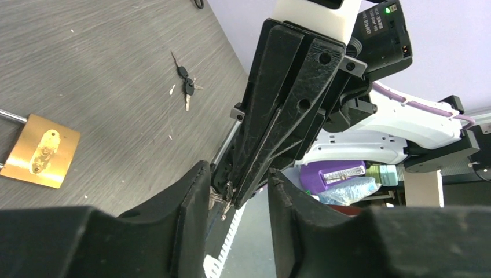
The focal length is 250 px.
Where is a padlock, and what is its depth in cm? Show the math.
Position in the image: (38, 162)
Endpoints: (26, 181), (41, 117)
Span in the image = sqrt((41 - 26)^2 + (181 - 117)^2) = 66 px
Actual span: about 6.6 cm
Depth = focal length * actual span / span in the image = 250 * 6.6 / 66 = 25.0 cm
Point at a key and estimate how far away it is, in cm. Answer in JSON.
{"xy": [183, 73], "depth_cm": 47.4}
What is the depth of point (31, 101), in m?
0.27
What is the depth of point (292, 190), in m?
0.10
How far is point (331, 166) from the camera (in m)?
0.82
